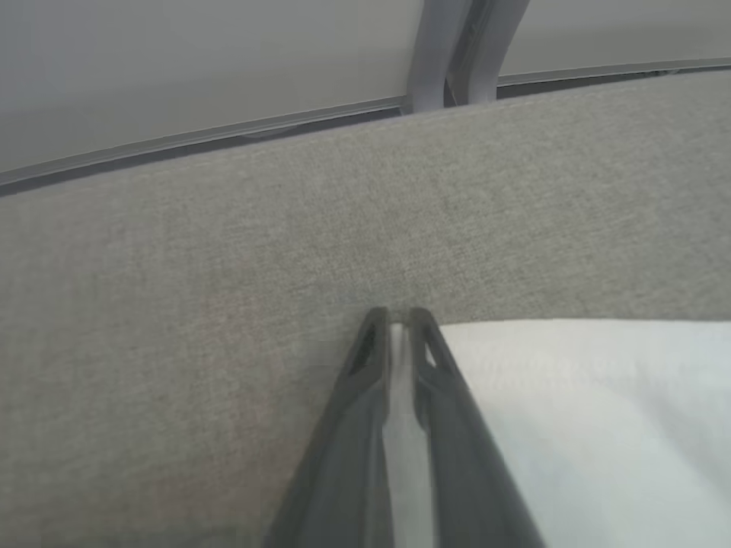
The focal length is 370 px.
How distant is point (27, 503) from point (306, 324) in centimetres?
6.7

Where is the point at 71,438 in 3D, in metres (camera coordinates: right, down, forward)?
(-0.063, 0.036, 0.084)

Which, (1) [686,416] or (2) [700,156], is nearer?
(1) [686,416]

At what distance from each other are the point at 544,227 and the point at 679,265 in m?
0.04

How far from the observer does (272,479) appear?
0.08 metres

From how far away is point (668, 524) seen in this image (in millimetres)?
77

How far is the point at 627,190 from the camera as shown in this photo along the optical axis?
0.388 feet

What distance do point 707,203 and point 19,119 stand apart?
469 millimetres

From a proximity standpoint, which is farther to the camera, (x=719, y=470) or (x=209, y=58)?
(x=209, y=58)

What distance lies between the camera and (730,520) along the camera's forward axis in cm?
7.5

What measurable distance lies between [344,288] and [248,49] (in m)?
0.33

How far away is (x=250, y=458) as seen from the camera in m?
0.08

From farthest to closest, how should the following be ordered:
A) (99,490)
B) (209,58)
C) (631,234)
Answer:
(209,58) > (631,234) > (99,490)

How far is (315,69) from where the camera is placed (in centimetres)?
38.6

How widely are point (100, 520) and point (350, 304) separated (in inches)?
2.73

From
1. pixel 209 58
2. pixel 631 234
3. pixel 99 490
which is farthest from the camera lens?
pixel 209 58

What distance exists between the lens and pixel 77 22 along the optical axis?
0.911ft

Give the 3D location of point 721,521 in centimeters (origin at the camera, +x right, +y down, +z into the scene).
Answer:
(8.6, 6.1, 7.5)

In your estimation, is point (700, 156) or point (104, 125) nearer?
point (700, 156)

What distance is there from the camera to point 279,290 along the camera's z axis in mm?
99

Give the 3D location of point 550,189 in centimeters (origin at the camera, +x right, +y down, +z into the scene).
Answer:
(6.1, -2.8, 11.8)

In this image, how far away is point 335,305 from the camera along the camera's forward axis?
99 millimetres

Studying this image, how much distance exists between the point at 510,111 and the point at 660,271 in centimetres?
7.6
